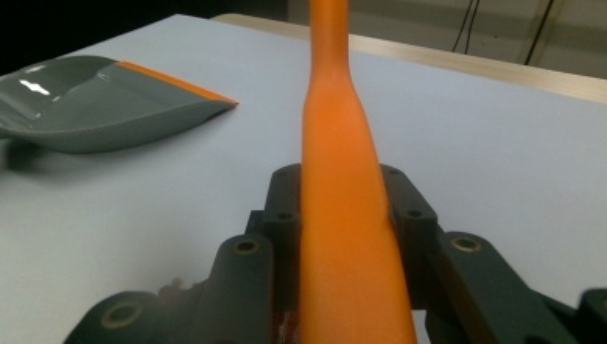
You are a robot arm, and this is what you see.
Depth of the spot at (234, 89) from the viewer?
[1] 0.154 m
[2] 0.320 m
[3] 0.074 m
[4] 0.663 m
2

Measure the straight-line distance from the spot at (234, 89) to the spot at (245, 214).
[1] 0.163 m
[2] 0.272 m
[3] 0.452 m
1

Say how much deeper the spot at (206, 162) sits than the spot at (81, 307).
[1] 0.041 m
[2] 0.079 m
2

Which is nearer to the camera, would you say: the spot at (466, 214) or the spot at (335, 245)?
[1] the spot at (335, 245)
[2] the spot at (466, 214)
1

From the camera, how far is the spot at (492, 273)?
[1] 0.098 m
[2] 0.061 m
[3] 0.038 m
2

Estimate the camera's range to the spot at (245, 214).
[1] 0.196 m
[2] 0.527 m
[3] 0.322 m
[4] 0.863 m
1

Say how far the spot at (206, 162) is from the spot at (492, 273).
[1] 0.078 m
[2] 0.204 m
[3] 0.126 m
2

